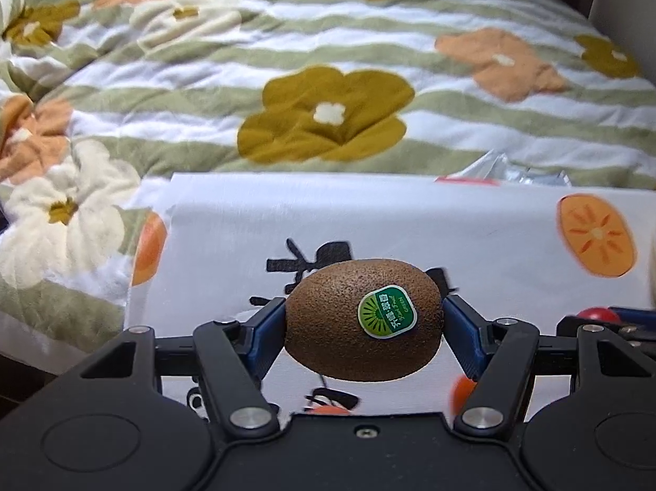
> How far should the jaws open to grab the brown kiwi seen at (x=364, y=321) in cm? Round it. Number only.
5
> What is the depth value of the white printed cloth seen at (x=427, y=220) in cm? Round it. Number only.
29
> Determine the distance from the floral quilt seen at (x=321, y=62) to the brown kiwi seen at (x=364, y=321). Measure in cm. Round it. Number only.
65
